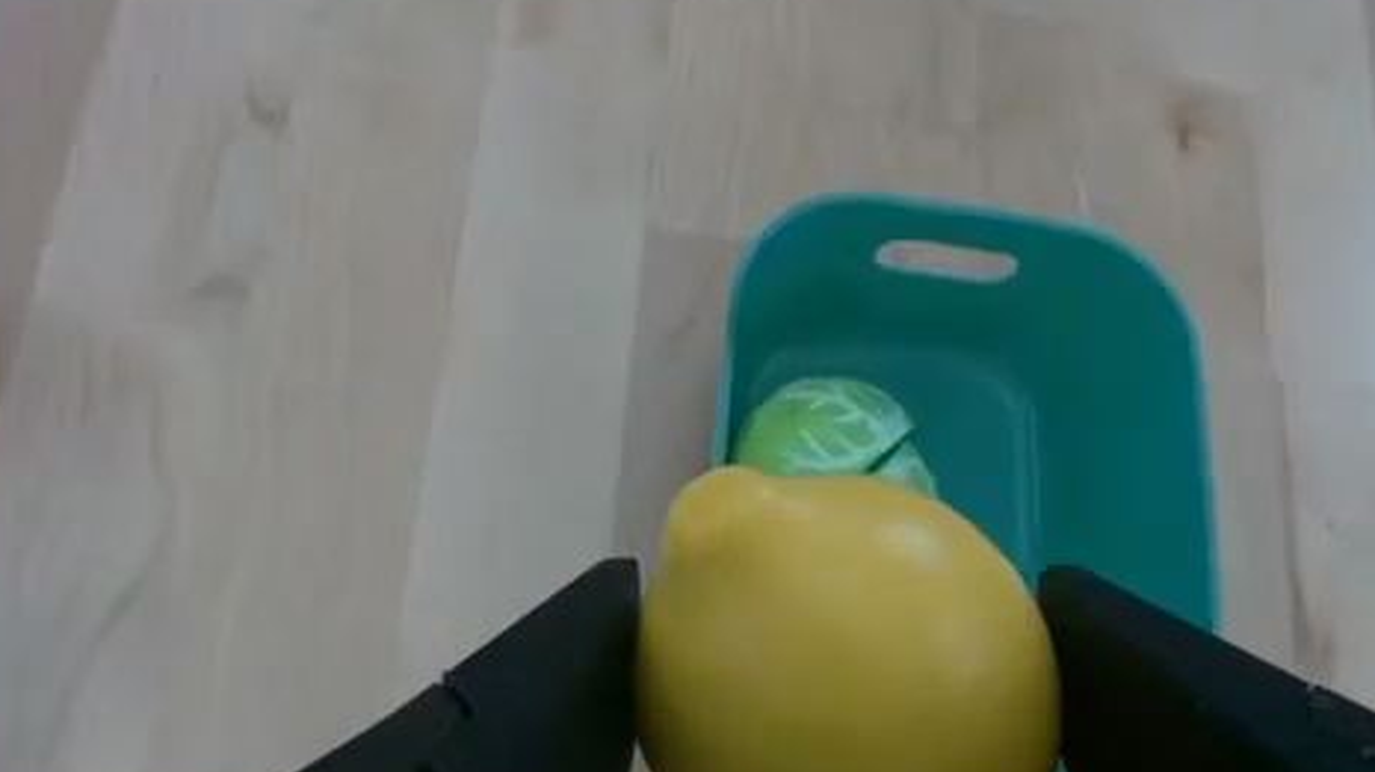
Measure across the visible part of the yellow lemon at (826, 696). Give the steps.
Real size ≈ 4.0 cm
Edge pixels: (639, 683), (1058, 714)
Size in the image = √((1058 − 639)² + (714 − 683)²) = 420 px
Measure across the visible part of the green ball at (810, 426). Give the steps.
Real size ≈ 3.6 cm
Edge pixels: (749, 418), (910, 440)
Size in the image = √((910 − 749)² + (440 − 418)²) = 162 px
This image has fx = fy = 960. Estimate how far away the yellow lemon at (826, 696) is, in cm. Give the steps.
Depth = focal length × real size / size in the image = 960 × 4.0 / 420 = 9.1 cm
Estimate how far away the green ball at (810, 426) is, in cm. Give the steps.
Depth = focal length × real size / size in the image = 960 × 3.6 / 162 = 21.3 cm
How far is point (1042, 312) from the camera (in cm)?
23.8
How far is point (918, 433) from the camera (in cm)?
25.3
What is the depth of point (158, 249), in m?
0.231
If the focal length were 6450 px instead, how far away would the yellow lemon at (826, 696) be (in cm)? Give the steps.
Depth = focal length × real size / size in the image = 6450 × 4.0 / 420 = 61.4 cm
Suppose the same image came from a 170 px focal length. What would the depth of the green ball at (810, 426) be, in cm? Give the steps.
Depth = focal length × real size / size in the image = 170 × 3.6 / 162 = 3.8 cm
